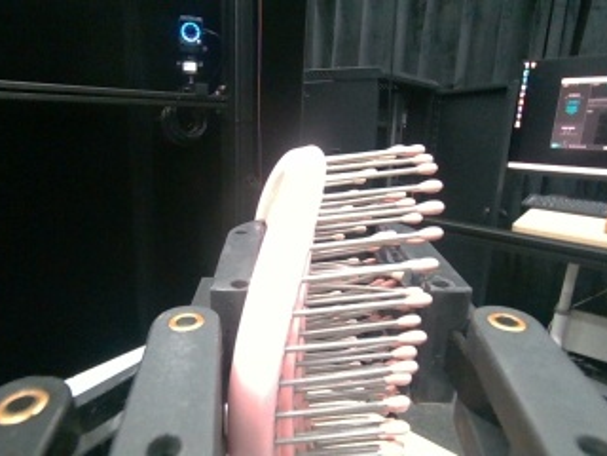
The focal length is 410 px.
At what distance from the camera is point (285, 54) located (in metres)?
1.340

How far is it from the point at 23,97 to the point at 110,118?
25.1 cm

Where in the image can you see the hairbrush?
(293, 284)

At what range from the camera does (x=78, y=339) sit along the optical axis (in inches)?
46.39

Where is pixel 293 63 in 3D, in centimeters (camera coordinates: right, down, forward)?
(-3.6, -54.4, 136.5)

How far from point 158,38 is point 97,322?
856mm

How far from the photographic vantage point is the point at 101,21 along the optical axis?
1044mm

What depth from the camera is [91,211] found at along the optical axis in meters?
1.131

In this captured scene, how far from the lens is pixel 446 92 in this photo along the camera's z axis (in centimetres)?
167.7

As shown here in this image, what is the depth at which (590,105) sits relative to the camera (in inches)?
49.92

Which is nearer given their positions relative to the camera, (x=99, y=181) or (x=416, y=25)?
(x=99, y=181)

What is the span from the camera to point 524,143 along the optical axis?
1384 mm

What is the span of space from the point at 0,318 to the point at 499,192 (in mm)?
1507

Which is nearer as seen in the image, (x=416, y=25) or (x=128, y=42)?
(x=128, y=42)

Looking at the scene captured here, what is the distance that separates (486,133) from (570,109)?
0.813 feet

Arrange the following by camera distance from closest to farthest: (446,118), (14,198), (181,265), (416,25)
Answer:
(14,198), (181,265), (446,118), (416,25)

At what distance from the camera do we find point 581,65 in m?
1.263

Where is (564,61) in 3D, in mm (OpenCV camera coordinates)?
(794, -507, 1284)
